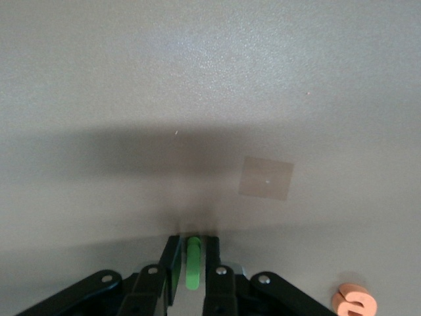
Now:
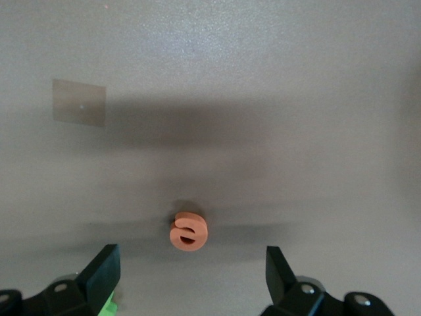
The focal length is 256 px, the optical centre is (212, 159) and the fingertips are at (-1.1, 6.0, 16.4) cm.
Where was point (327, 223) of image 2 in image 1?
out of view
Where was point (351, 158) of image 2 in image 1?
out of view
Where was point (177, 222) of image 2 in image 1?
[348, 296]
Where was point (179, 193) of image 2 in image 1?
[344, 265]
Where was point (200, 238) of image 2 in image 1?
[369, 313]
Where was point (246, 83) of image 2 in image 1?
out of view
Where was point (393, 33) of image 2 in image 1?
out of view
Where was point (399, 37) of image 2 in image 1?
out of view
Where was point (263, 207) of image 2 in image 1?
out of view
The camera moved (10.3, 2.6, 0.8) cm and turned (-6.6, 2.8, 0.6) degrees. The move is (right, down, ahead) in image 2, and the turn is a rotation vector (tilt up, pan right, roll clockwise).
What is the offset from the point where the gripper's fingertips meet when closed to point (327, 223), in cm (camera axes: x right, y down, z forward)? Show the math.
Match in image 1: out of view, so can't triangulate
Estimated depth ≈ 18.1 cm
Right of the camera ≈ 8.3 cm
Down from the camera ≈ 4.6 cm
From the fingertips = (right, down, depth) - fingertips = (8.3, 4.6, 18.1) - (-1.1, 6.0, 16.4) = (9.4, -1.4, 1.7) cm
Between the fingers? no
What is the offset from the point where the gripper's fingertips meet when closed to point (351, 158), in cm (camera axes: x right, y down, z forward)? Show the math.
Match in image 1: out of view, so can't triangulate
Estimated depth ≈ 16.7 cm
Right of the camera = (x - centre x) × depth / focal length = (351 - 212) × 16.7 / 256 = 9.1 cm
Down from the camera = (y - centre y) × depth / focal length = (158 - 159) × 16.7 / 256 = -0.1 cm
From the fingertips = (right, down, depth) - fingertips = (9.1, -0.1, 16.7) - (-1.1, 6.0, 16.4) = (10.2, -6.1, 0.3) cm
Between the fingers? no
